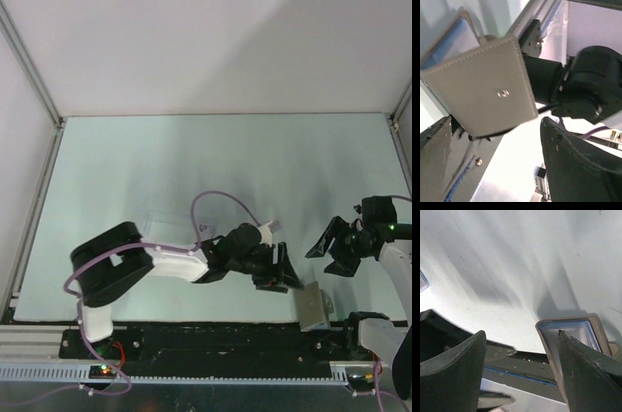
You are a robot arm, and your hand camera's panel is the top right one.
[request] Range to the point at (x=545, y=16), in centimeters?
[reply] Approx. 41.4 cm.
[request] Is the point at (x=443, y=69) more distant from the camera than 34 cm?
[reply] No.
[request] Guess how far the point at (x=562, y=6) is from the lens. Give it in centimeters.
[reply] Approx. 50.2 cm.
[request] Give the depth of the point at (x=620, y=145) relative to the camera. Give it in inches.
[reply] Approx. 165.0 in.
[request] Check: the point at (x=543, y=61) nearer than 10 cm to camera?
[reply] No.
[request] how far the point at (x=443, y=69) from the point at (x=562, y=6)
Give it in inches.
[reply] Approx. 16.3 in.
